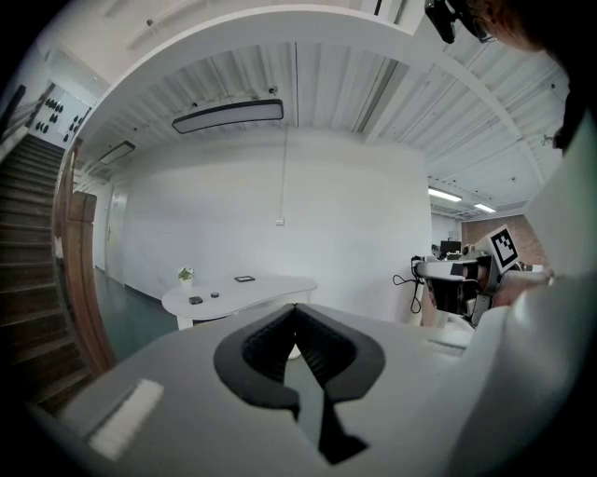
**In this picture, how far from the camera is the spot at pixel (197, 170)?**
161.5 cm

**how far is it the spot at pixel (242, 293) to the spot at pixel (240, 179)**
131.0 cm

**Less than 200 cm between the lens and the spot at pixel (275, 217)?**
yes

